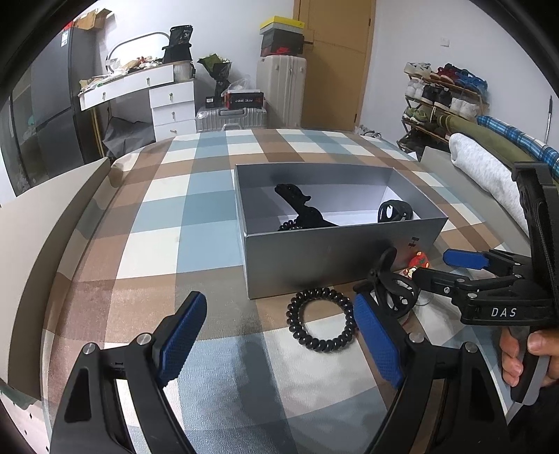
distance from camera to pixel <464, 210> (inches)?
12.1 inches.
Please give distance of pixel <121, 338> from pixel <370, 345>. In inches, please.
6.6 inches.
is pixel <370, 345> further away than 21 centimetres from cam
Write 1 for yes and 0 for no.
0
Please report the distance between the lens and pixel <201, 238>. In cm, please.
20.2 centimetres.
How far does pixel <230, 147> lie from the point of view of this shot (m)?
0.390 metres.
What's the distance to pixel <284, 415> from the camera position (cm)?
9.7 centimetres.
